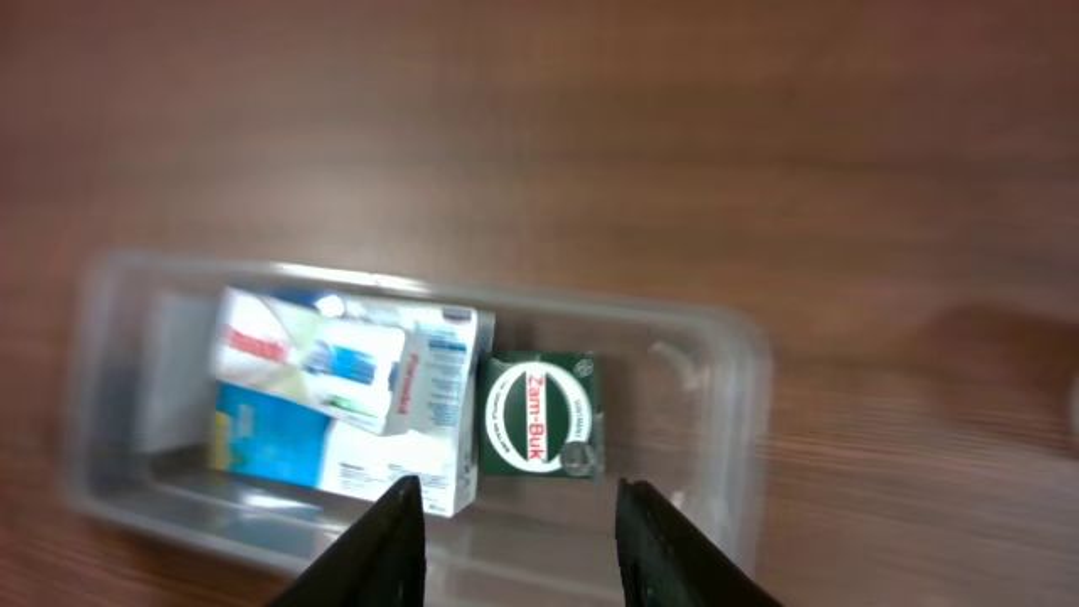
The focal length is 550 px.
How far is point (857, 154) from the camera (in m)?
0.288
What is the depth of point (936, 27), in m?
0.284
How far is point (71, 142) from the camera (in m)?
0.419
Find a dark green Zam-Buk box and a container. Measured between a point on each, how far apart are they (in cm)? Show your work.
Dark green Zam-Buk box: pixel (542, 422), depth ≈ 28.1 cm
Container: pixel (523, 550), depth ≈ 31.0 cm
Offset in the image plane ≈ 8.0 cm
Depth offset = 31.0 − 28.1 = 2.9 cm
Straight-line distance = √(offset in the image plane² + depth offset²) = √(8.0² + 2.9²) = 8.5 cm
